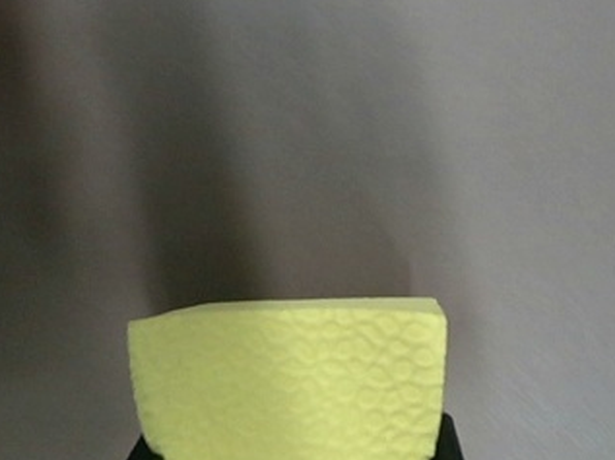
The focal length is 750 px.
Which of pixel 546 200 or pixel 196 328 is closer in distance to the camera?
pixel 196 328

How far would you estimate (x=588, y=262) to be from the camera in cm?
20.9

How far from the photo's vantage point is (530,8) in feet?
0.688

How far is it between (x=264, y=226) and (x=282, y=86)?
41 mm

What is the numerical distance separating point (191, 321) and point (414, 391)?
1.61 inches

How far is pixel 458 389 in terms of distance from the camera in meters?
0.214

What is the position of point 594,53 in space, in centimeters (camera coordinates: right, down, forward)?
(8.2, -5.1, 20.8)

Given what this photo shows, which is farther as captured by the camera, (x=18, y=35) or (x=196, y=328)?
(x=18, y=35)

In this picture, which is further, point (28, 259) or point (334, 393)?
point (28, 259)

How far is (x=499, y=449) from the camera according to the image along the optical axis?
21.3cm

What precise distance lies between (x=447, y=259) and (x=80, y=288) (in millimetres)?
108

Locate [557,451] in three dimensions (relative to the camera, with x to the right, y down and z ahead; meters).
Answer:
(0.070, 0.062, 0.211)

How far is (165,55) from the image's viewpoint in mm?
223

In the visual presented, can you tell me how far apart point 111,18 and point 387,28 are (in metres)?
0.083

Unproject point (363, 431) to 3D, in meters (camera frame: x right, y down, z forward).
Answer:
(0.010, 0.035, 0.132)

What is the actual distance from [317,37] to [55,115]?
8.2 cm

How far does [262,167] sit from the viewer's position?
220 mm

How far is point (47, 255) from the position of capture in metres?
0.228

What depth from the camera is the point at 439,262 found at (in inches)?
8.43

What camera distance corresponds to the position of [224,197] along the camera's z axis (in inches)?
8.71

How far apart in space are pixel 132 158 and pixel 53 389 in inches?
2.82
